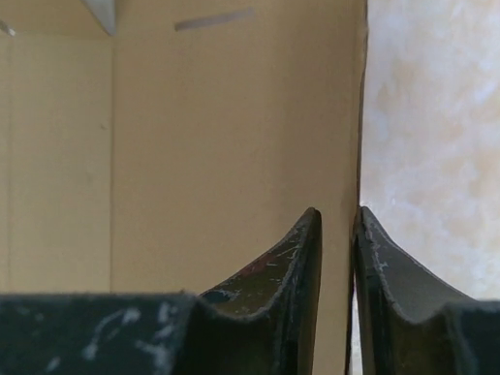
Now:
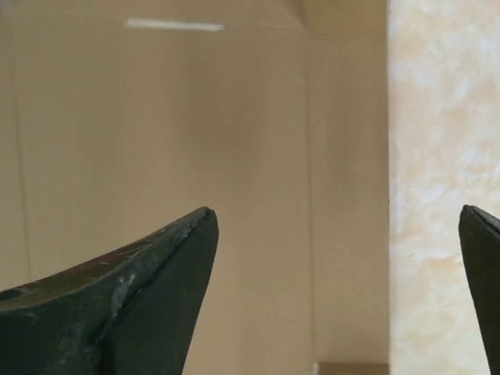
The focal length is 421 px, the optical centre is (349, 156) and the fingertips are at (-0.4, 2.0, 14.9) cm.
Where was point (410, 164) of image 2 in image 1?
[494, 234]
